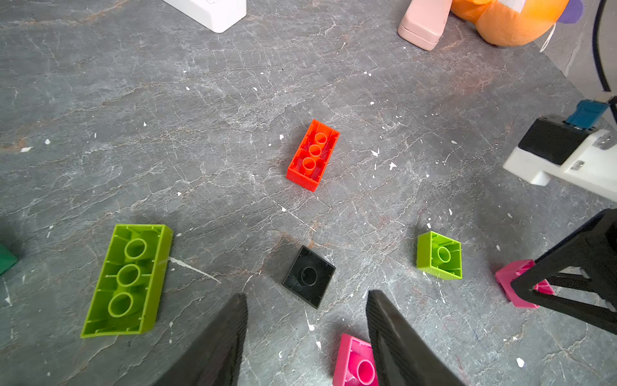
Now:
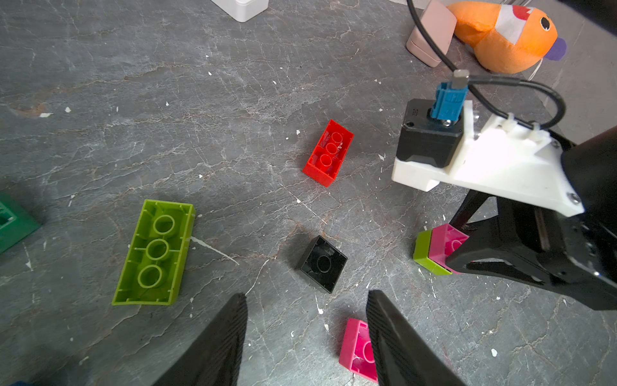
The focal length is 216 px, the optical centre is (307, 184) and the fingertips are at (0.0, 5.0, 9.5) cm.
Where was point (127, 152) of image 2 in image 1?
[104, 177]
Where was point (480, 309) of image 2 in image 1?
[500, 313]
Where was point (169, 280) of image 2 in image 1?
[143, 306]
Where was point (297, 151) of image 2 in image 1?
[281, 157]
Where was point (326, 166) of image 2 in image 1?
[309, 170]
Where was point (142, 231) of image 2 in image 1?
[113, 257]
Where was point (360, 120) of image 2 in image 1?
[349, 116]
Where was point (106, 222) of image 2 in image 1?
[84, 250]
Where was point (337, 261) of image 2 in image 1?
[324, 271]
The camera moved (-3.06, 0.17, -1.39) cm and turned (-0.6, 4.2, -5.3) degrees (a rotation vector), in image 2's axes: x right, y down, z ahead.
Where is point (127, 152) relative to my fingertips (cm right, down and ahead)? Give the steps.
Same point in image 1: (104, 177)
Lens distortion: small
With the camera's turn undone = (104, 177) rotated by (0.6, -4.2, 5.3) degrees = (74, 153)
Disparity in x = 74 - 127 = -53 px
Pixels from centre = 74 - 307 = -233 px
Depth = (focal length · move right - pixels from centre · move ahead) / disparity = (216 · (-3.06) - (-233) · (-1.39)) / (-53) = (-660.96 - 323.87) / (-53) = -984.83 / (-53) = 18.6 cm
Right of the camera ≈ -15.6 cm
Down from the camera ≈ -2.6 cm
From the fingertips = (right, down, depth) - fingertips = (-15.6, -2.6, 18.6) - (0.0, 5.0, 9.5) = (-15.6, -7.6, 9.1) cm
Is that point where the fingertips would close? no
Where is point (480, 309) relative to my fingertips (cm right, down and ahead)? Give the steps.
Same point in image 1: (500, 313)
Lens distortion: small
With the camera's turn undone = (500, 313) rotated by (0.6, -4.2, 5.3) degrees = (461, 318)
Disparity in x = 461 - 480 = -19 px
Pixels from centre = 461 - 307 = 154 px
Depth = (focal length · move right - pixels from centre · move ahead) / disparity = (216 · (-3.06) - 154 · (-1.39)) / (-19) = (-660.96 - (-214.06)) / (-19) = -446.9 / (-19) = 23.5 cm
Right of the camera ≈ 18.8 cm
Down from the camera ≈ 12.8 cm
From the fingertips = (right, down, depth) - fingertips = (18.8, 12.8, 23.5) - (0.0, 5.0, 9.5) = (18.8, 7.8, 14.0) cm
Is that point where the fingertips would close? no
